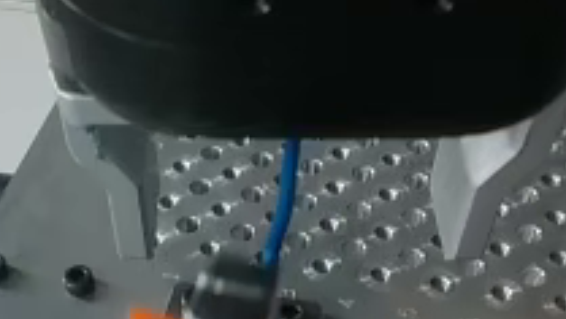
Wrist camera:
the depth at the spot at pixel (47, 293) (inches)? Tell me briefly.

The depth of the spot at pixel (47, 293) is 10.8in.

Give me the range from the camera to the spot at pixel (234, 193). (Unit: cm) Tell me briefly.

The depth of the spot at pixel (234, 193) is 31.4cm.

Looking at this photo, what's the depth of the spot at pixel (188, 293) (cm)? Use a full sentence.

The estimated depth of the spot at pixel (188, 293) from the camera is 27.0cm.

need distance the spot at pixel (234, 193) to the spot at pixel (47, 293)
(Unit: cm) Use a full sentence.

The vector from the spot at pixel (234, 193) to the spot at pixel (47, 293) has a length of 8.0cm.

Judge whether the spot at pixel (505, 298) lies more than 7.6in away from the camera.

yes

